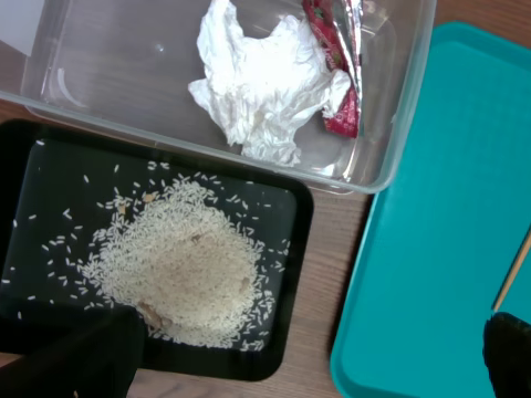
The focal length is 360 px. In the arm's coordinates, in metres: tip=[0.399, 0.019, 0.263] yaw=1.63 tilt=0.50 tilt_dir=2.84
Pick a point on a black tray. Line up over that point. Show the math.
Black tray: at (30, 184)
Where the gripper would land: (263, 235)
Gap right in the image ≈ -0.210 m
Gap up in the image ≈ 0.047 m
Image right, in the arm's axes = (cos(yaw), sin(yaw)) = (cos(1.63), sin(1.63)) = (-0.059, 0.998)
Image up, in the arm's axes = (-sin(yaw), cos(yaw)) = (-0.998, -0.059)
Move = gap right × image right + gap up × image up = -0.210 × (-0.059, 0.998) + 0.047 × (-0.998, -0.059) = (-0.035, -0.212) m
New position = tip + move = (0.399, 0.019) + (-0.035, -0.212) = (0.364, -0.193) m
Distance to move = √((-0.035)² + (-0.212)²) = 0.215 m
Lined up to begin with (within 0.02 m)? 0.215 ≥ 0.02, so no
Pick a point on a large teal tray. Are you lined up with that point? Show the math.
Large teal tray: at (507, 103)
Where the gripper would land: (263, 235)
Gap right in the image ≈ 0.269 m
Gap up in the image ≈ 0.148 m
Image right, in the arm's axes = (cos(yaw), sin(yaw)) = (cos(1.63), sin(1.63)) = (-0.059, 0.998)
Image up, in the arm's axes = (-sin(yaw), cos(yaw)) = (-0.998, -0.059)
Move = gap right × image right + gap up × image up = 0.269 × (-0.059, 0.998) + 0.148 × (-0.998, -0.059) = (-0.164, 0.260) m
New position = tip + move = (0.399, 0.019) + (-0.164, 0.260) = (0.235, 0.279) m
Distance to move = √((-0.164)² + 0.260²) = 0.307 m
Lined up (within 0.02 m)? 0.307 ≥ 0.02, so no
